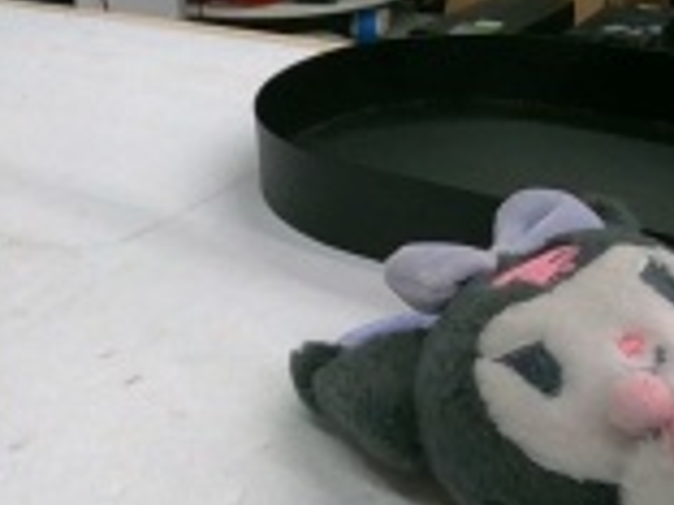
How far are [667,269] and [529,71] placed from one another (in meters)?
0.240

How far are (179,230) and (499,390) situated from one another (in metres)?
0.163

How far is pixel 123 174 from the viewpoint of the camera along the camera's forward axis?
34.2 cm

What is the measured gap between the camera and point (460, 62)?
0.396 m

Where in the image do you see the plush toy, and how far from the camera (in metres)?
(663, 438), 0.139 metres

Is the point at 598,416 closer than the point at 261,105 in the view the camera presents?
Yes

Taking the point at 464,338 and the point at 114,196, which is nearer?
the point at 464,338

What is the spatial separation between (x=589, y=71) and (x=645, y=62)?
2.2cm

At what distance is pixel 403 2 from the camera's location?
111.71 inches

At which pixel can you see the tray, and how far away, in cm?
[524,140], 36.3 cm

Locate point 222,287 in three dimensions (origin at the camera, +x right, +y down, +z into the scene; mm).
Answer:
(-32, 10, 264)

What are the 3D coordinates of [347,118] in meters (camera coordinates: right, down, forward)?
(0.004, -0.055, 0.384)

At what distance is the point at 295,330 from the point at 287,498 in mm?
62

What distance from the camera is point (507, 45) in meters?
0.392

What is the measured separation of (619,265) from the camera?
16.6 cm

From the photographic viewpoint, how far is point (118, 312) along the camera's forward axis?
0.253m

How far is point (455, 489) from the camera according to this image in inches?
6.58

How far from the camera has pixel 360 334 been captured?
0.206 meters

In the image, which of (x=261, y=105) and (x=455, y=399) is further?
(x=261, y=105)
